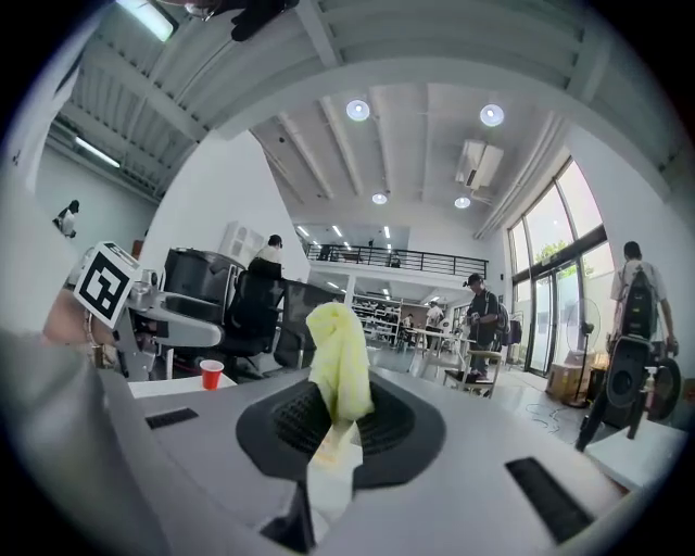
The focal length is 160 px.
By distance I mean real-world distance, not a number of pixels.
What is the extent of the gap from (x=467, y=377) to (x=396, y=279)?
4.812 m

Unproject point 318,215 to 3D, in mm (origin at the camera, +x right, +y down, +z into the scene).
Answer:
(-1220, -2907, 6493)

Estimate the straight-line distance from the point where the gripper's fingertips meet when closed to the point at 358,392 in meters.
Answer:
0.034

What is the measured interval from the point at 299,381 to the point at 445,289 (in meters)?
6.262

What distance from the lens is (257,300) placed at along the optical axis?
4.695ft

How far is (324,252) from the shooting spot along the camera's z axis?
698.1 cm

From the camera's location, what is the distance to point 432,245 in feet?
18.273

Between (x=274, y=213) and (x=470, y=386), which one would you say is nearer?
(x=470, y=386)

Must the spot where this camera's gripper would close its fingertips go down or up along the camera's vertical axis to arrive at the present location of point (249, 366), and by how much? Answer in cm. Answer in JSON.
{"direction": "down", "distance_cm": 68.4}

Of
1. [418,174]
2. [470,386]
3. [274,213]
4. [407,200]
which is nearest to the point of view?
[470,386]

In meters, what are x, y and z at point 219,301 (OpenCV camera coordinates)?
(-1.151, 0.146, 1.253)

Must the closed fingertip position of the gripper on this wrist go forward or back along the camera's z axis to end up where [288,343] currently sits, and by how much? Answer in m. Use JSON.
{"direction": "forward", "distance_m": 0.963}

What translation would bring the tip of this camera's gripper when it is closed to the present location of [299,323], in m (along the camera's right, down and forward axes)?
(-0.352, 0.227, 1.058)

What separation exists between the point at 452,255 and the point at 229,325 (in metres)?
6.486

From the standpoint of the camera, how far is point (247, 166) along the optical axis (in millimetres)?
2315

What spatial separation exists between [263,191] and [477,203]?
656.8 cm

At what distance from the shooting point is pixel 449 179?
4205 millimetres

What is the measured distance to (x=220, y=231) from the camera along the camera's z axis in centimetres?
216.4

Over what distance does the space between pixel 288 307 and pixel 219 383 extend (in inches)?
28.97

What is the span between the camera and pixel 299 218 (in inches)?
261.45

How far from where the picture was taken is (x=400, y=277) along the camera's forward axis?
5.740m

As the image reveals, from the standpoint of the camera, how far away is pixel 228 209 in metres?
2.205

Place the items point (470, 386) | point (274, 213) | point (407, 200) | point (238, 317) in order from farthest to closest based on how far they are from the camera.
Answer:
1. point (407, 200)
2. point (274, 213)
3. point (238, 317)
4. point (470, 386)

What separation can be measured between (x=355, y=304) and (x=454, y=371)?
4.921m

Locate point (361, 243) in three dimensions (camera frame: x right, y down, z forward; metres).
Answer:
(0.557, -1.744, 6.795)

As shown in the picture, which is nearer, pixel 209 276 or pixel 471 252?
pixel 209 276

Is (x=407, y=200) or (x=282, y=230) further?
(x=407, y=200)
